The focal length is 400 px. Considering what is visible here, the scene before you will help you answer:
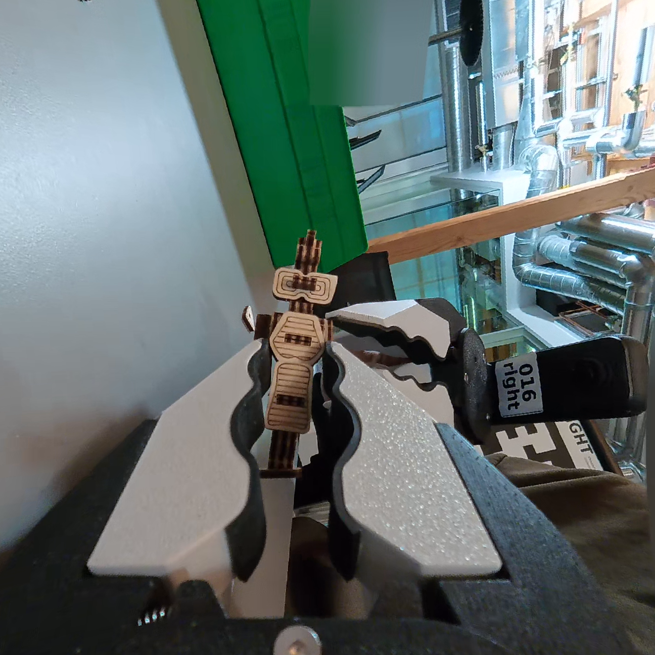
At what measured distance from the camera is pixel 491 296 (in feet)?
17.104

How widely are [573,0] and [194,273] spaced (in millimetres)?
4989

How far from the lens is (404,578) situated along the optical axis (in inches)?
2.39

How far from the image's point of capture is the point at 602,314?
3731 millimetres

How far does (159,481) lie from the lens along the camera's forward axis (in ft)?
0.239

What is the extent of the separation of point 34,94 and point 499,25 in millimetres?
5583

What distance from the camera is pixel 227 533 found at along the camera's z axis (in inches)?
2.49

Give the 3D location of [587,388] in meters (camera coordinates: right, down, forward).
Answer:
(0.145, 0.038, 0.232)

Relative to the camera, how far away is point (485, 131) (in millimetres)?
5123

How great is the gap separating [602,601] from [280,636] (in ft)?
0.159

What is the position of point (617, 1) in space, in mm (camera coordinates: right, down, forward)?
(2007, -2224, 3294)

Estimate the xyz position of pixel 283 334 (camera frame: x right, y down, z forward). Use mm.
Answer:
(-16, 4, 139)

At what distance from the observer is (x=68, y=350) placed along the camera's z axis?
0.334 feet

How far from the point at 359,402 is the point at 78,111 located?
136 millimetres

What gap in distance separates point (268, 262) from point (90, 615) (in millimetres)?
388

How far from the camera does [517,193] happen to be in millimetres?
4253

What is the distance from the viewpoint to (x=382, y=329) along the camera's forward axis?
186mm
